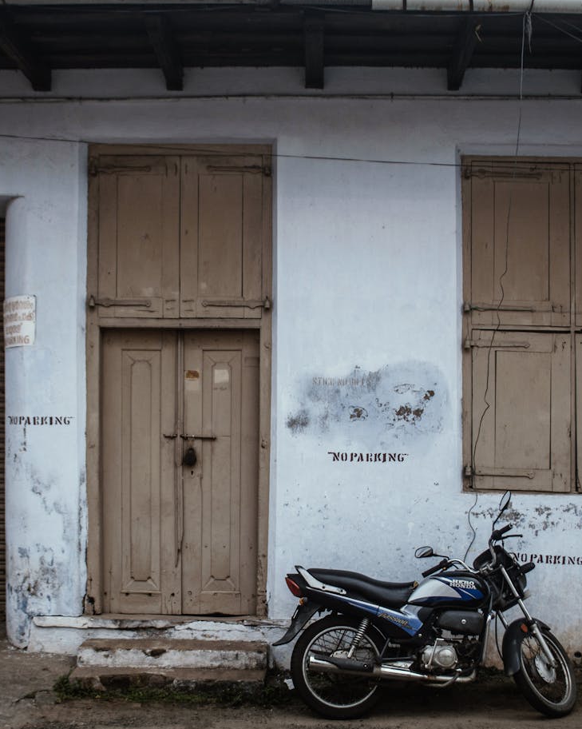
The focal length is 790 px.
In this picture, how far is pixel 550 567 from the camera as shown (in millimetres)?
5718

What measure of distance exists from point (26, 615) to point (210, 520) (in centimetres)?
152

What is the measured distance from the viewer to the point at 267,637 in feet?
18.7

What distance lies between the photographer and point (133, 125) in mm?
6001

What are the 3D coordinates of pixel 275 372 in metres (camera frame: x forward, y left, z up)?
(5.85, 0.11, -0.06)

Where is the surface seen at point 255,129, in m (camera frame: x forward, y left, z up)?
(5.96, 0.27, 1.78)

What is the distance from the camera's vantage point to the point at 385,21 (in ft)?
17.5

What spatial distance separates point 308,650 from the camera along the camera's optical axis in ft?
16.1

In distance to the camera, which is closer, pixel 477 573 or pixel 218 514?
pixel 477 573

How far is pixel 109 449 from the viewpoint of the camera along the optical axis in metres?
6.05

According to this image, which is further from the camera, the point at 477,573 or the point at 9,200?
the point at 9,200

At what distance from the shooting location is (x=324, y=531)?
5.76m

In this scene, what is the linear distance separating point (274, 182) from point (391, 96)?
43.1 inches

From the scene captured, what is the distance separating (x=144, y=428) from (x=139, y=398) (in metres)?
0.24

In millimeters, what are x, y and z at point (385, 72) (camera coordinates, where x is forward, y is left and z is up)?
(5992, -716, 2217)

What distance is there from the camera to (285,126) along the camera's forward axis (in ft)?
19.5

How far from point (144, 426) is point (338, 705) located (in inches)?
96.7

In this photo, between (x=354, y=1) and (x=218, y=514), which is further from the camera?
(x=218, y=514)

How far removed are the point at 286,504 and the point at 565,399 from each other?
2228mm

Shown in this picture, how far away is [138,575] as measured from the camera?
19.7 feet

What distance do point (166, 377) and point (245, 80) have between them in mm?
2335
